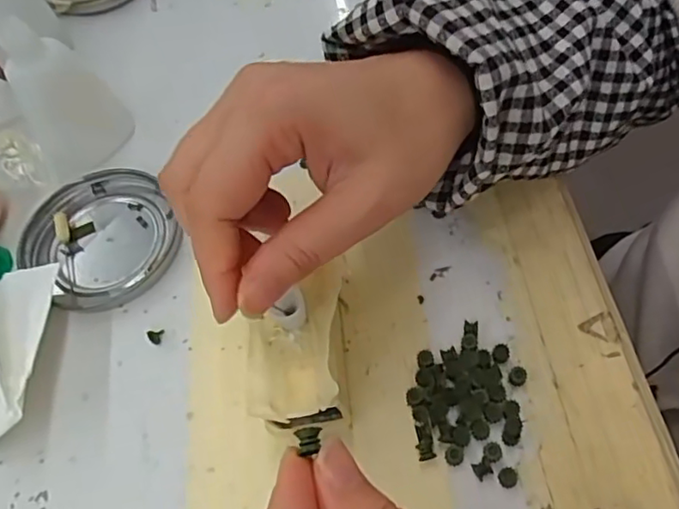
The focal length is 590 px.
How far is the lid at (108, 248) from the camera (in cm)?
30.1
